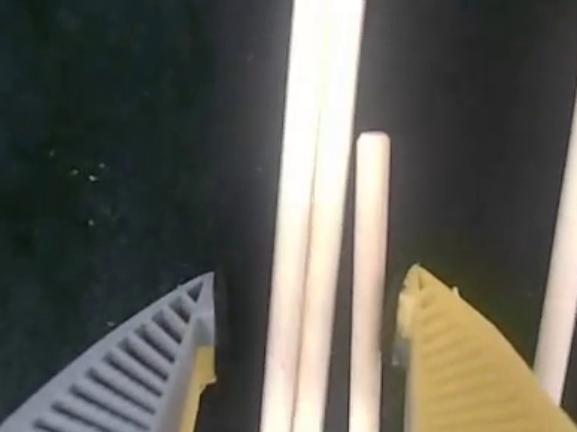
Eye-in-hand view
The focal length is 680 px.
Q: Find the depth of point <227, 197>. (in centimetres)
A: It's about 13 centimetres away.
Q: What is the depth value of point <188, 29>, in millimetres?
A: Around 118 millimetres.
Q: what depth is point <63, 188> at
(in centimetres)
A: Its depth is about 12 centimetres.
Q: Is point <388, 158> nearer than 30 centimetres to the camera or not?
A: yes
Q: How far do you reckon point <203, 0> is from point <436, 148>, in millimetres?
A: About 50 millimetres apart.
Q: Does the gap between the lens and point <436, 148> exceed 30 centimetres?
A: no
